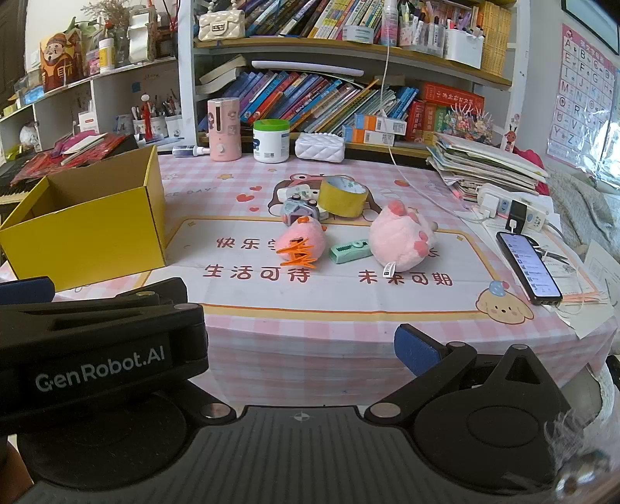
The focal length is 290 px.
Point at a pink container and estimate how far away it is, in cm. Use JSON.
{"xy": [223, 128], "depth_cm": 64.9}
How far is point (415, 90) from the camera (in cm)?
68.4
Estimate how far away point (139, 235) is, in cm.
32.1
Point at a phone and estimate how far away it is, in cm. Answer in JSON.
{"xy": [529, 268], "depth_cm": 35.7}
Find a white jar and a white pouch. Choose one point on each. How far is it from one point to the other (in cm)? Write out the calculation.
White jar: pixel (271, 142), depth ≈ 65.6 cm
White pouch: pixel (320, 145), depth ≈ 68.0 cm
Offset in the image plane ≈ 11.8 cm
Depth offset = 68.0 - 65.6 = 2.4 cm
Total distance = √(offset in the image plane² + depth offset²) = √(11.8² + 2.4²) = 12.0 cm
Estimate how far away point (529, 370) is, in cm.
6.6
